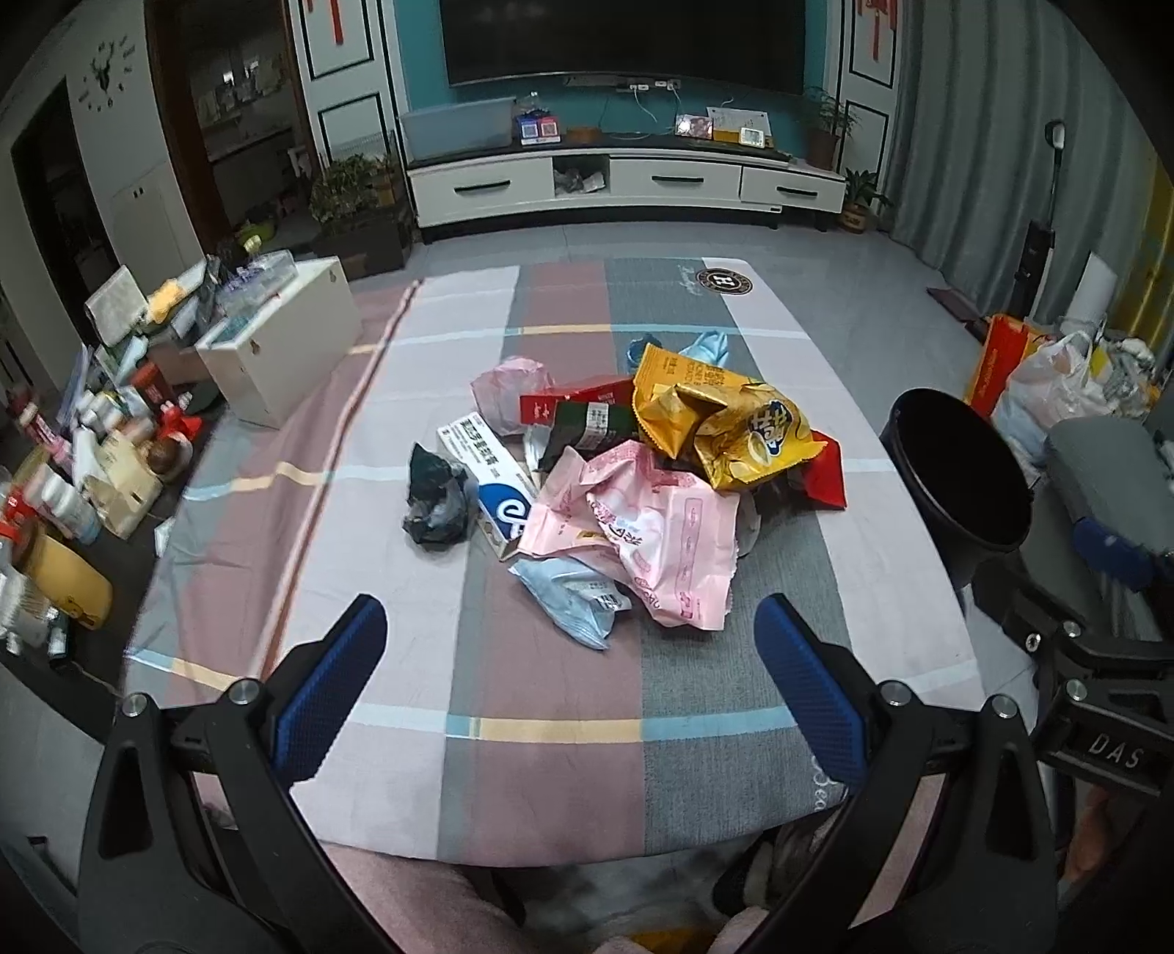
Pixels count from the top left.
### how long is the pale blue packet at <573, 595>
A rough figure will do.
about 8 centimeters

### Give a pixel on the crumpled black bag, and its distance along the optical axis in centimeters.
<437, 496>, 31 centimeters

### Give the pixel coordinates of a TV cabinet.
<624, 184>

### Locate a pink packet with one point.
<661, 544>

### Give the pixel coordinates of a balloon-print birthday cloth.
I can't tell, because I don't see any balloon-print birthday cloth.

